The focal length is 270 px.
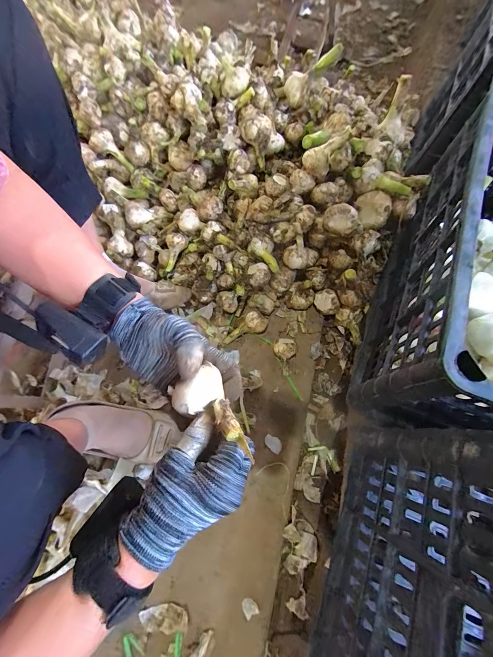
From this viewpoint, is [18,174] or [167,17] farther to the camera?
[167,17]

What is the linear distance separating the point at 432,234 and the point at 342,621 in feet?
1.543

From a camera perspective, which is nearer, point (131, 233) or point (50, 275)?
point (50, 275)

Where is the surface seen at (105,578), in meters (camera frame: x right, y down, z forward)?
(-0.103, 0.184, 0.197)

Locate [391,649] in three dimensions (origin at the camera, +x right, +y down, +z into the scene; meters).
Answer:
(0.114, 0.253, 0.212)

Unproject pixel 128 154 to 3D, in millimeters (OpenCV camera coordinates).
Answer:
(-256, -377, 582)

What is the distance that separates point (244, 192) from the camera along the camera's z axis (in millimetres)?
546

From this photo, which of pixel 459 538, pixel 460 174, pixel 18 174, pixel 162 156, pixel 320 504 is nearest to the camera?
pixel 459 538

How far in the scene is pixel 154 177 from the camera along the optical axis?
1.998 feet

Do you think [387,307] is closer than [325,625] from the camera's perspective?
No

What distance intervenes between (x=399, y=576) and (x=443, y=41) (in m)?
1.324

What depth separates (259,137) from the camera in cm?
54.6

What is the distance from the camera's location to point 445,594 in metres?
0.182

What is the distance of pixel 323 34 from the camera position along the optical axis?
881 millimetres

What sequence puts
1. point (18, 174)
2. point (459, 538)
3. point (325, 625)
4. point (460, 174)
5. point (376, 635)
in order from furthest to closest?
1. point (460, 174)
2. point (325, 625)
3. point (18, 174)
4. point (376, 635)
5. point (459, 538)

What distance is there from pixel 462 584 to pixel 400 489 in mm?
92

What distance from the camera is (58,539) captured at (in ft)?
1.247

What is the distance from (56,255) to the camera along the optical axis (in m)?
0.263

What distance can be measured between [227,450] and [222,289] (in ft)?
1.264

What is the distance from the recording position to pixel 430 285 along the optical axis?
31.7 cm

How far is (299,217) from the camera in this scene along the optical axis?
49.8cm

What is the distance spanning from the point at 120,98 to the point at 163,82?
3.91 inches

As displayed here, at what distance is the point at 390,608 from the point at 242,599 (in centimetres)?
26.5
